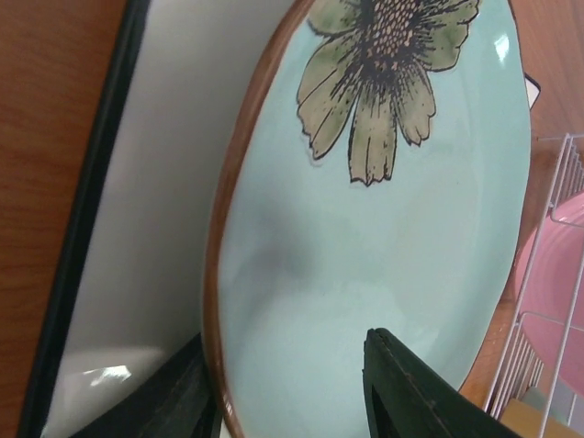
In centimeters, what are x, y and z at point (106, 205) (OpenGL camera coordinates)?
(-4.3, 0.3, -8.2)

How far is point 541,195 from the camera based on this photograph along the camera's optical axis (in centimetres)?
38.0

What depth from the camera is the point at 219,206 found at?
0.233ft

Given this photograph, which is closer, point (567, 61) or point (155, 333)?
point (155, 333)

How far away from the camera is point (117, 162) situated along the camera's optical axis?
8.2cm

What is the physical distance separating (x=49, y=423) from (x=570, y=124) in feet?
1.789

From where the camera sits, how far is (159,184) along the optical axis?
9.1 centimetres

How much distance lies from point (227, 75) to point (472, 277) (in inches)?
6.51

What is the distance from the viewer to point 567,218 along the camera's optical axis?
308mm

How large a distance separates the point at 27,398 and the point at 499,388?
14.69 inches

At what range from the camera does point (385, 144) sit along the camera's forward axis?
0.419 feet

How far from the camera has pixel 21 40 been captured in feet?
0.222

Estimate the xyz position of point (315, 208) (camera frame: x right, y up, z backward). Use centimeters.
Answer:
(0.7, 0.3, -11.0)

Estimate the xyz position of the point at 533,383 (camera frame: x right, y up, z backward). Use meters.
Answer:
(0.312, -0.213, -0.463)

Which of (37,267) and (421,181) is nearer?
(37,267)

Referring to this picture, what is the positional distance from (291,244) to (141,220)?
42 millimetres

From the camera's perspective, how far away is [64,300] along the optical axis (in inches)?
3.12

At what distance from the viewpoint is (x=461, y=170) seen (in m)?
0.173

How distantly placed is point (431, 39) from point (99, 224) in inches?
4.92

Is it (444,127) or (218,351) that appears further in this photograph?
(444,127)

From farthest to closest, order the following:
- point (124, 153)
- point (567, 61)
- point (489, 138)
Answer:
point (567, 61), point (489, 138), point (124, 153)

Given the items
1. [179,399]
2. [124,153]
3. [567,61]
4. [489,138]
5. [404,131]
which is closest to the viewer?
[179,399]

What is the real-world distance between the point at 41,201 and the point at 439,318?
176 mm
